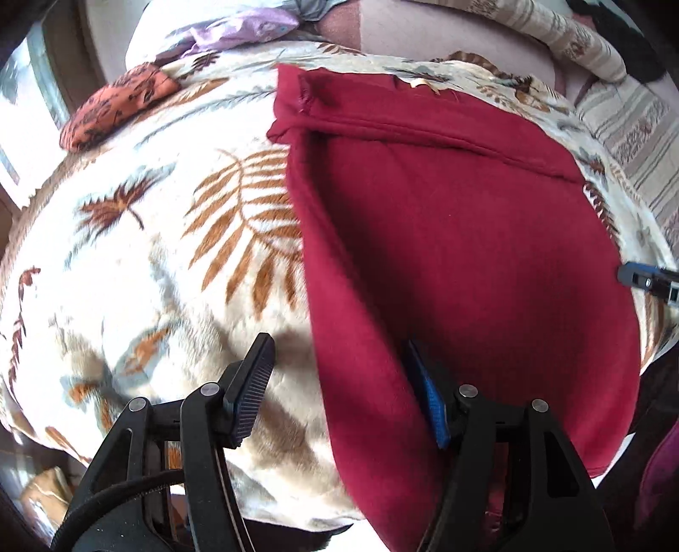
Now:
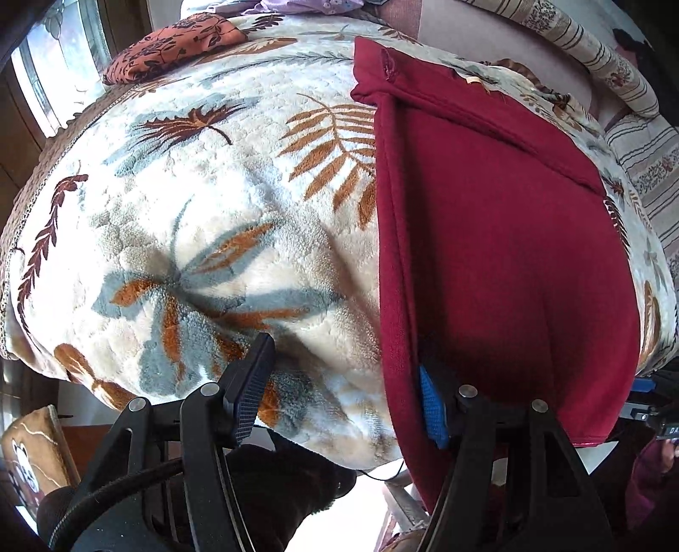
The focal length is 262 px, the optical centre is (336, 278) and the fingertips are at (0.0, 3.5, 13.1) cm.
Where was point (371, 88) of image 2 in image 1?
[285, 126]
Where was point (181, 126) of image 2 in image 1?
[106, 211]
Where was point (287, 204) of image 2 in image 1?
[184, 300]
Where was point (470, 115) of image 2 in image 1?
[407, 128]
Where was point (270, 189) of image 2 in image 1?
[170, 283]
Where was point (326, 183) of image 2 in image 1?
[221, 267]
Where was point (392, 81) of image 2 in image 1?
[307, 112]
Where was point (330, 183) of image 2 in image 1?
[225, 266]
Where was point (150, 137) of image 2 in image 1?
[84, 224]
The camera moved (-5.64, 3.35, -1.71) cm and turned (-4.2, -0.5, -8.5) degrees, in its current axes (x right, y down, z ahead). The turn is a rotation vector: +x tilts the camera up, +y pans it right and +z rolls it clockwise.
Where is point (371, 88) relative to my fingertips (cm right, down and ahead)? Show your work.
Same point in image 1: (285, 126)
Lens distortion: too large to triangulate
Estimated depth ≈ 20.4 cm
Right of the camera ≈ 3.4 cm
Down from the camera ≈ -18.4 cm
Offset = (right, down, depth) - fingertips = (3.4, -18.4, 20.4) - (0.0, 3.5, 13.1) = (3.4, -21.9, 7.3) cm
Between the fingers? no
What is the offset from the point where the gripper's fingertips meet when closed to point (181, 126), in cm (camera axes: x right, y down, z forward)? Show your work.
Same point in image 1: (106, 211)
Lens distortion: too large to triangulate
Estimated depth ≈ 17.9 cm
Right of the camera ≈ -14.1 cm
Down from the camera ≈ -13.8 cm
Offset = (right, down, depth) - fingertips = (-14.1, -13.8, 17.9) - (0.0, 3.5, 13.1) = (-14.1, -17.3, 4.8) cm
Between the fingers? no
